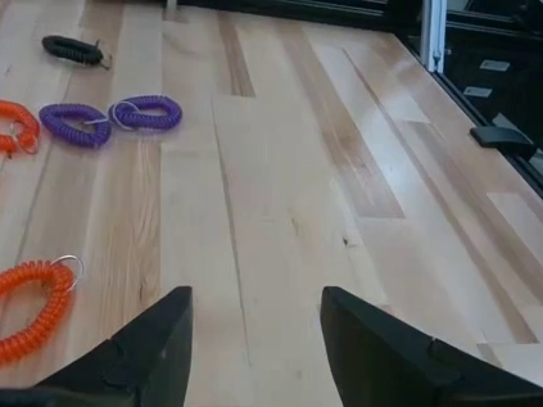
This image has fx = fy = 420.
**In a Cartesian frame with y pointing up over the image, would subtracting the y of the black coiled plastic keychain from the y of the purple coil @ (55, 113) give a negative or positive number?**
negative

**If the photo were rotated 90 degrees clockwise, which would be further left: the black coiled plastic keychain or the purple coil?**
the purple coil

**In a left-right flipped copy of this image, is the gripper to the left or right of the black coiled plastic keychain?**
left

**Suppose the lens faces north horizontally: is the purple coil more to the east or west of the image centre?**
west

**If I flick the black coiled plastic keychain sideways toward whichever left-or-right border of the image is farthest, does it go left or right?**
right

